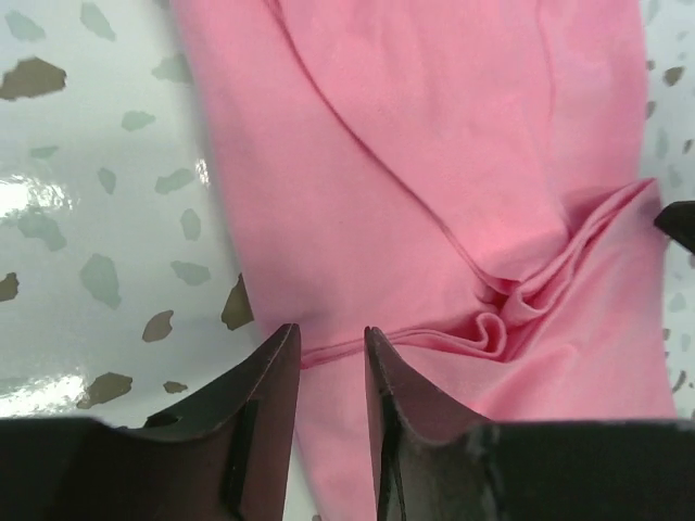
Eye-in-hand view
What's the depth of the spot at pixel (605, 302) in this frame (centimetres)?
about 22.5 cm
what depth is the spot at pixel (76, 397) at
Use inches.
about 6.0 in
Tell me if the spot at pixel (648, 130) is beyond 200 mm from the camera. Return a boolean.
true
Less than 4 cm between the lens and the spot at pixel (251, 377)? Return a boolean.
false
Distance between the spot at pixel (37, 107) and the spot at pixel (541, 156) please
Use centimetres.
about 20.4 cm
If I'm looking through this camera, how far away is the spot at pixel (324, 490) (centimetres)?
about 19.0 cm
